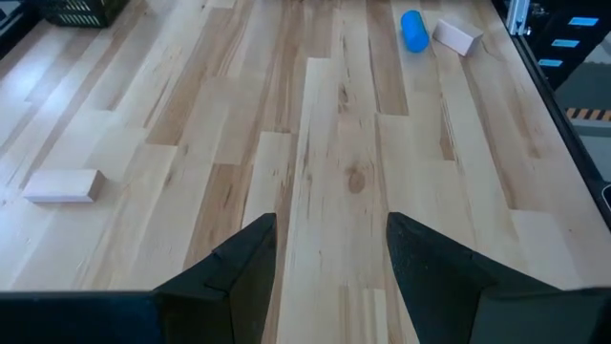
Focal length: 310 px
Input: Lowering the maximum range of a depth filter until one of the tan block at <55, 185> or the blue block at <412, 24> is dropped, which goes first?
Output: The blue block
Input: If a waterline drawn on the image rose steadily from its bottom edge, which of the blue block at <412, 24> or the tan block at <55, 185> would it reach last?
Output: The blue block
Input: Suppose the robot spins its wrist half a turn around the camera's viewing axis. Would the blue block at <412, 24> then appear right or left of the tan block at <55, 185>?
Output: Left
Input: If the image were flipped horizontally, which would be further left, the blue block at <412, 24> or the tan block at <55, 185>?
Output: The blue block
